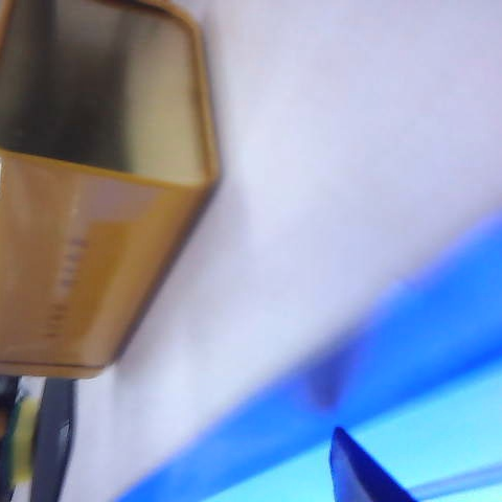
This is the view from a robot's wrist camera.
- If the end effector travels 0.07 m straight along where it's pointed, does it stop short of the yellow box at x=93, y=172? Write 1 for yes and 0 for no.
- 0
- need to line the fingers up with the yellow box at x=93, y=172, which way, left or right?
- left
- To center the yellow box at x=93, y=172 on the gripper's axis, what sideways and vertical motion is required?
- 0.014 m to the left, 0.039 m up
